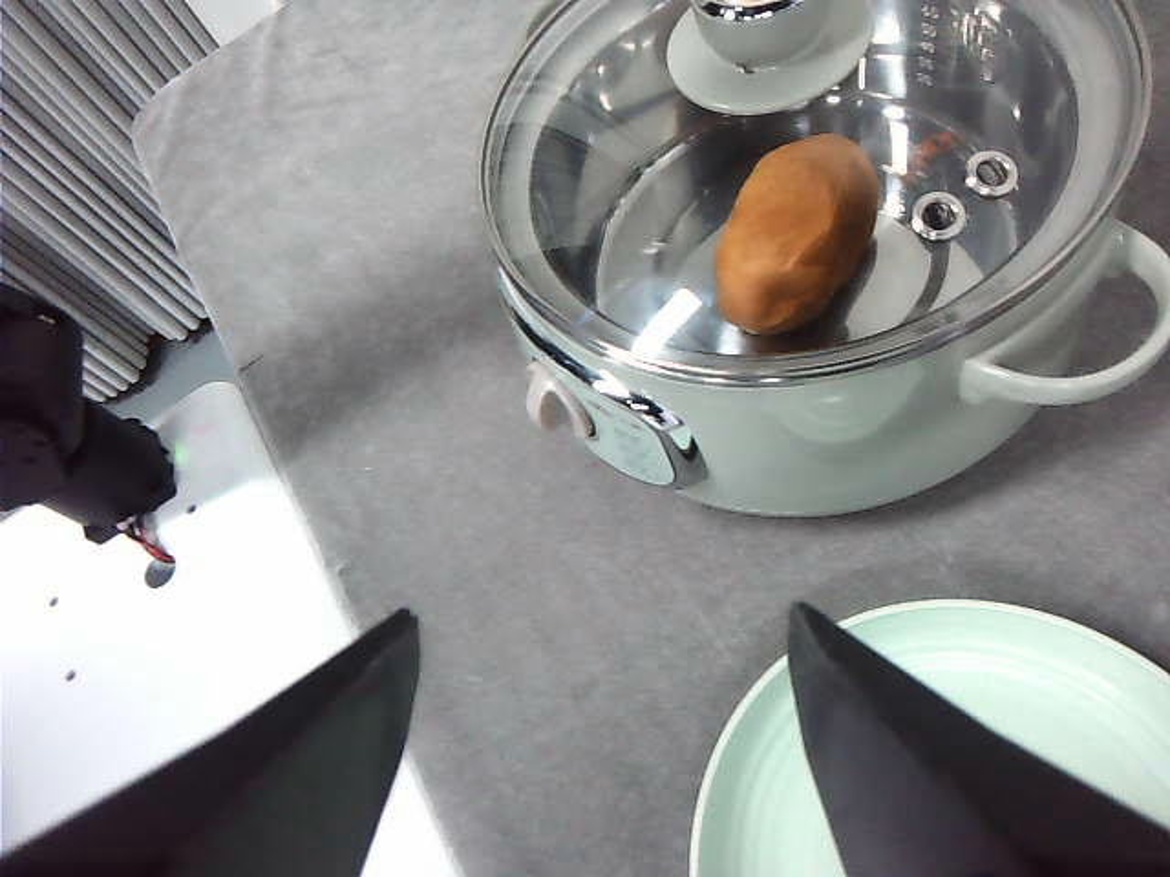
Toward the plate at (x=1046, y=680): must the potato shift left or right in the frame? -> Right.
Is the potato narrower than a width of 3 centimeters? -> No.
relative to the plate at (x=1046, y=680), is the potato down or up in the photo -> Up.
